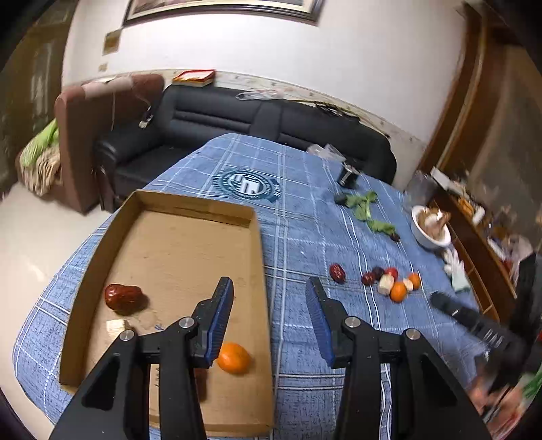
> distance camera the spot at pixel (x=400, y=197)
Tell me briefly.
655 millimetres, roughly.
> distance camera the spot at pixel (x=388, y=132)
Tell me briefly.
1352 millimetres, roughly.
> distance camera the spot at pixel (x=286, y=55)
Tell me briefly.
1163 millimetres, roughly.
